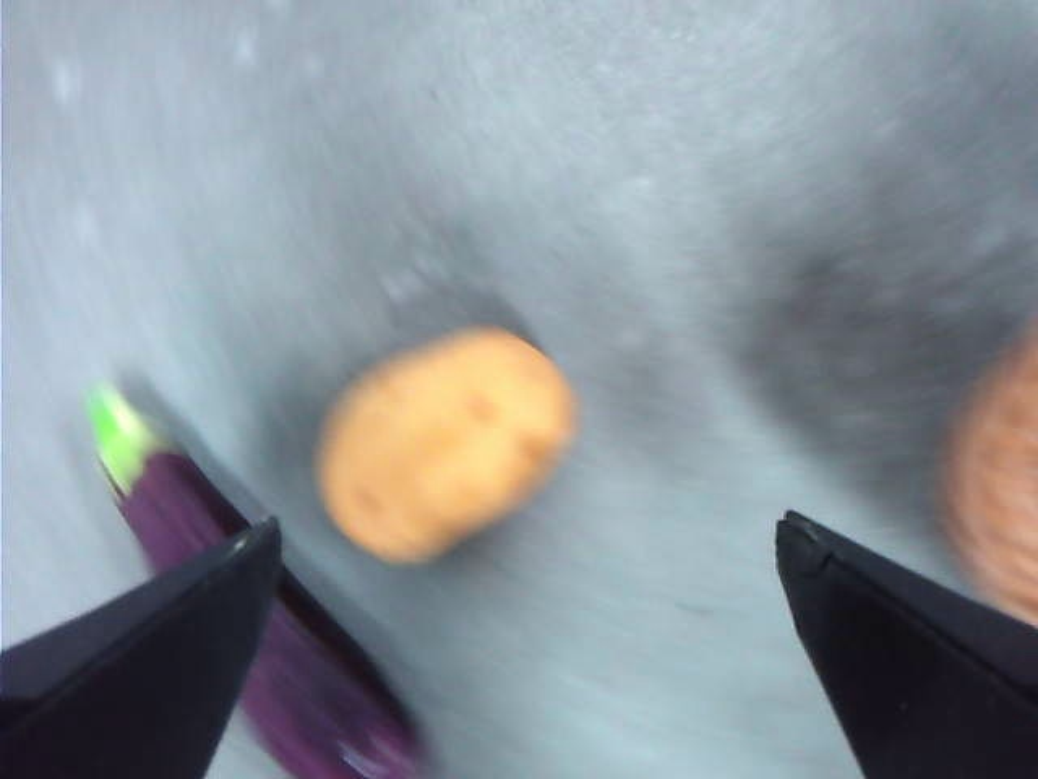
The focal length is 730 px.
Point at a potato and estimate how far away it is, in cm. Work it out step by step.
Location: (441, 443)
Edge pixels: (327, 508), (558, 371)
Span in the image = √((558 - 327)² + (508 - 371)²) = 269 px
Actual span ≈ 9.4 cm
Distance from the camera = focal length · actual span / span in the image = 730 · 9.4 / 269 = 25.5 cm
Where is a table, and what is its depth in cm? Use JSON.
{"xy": [681, 292], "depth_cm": 30.4}
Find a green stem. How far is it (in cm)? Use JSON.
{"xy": [114, 426], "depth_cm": 27.1}
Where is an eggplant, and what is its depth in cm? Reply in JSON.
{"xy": [305, 679], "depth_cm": 24.0}
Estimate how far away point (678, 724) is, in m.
0.264
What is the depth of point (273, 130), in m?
0.334
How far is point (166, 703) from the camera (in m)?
0.096
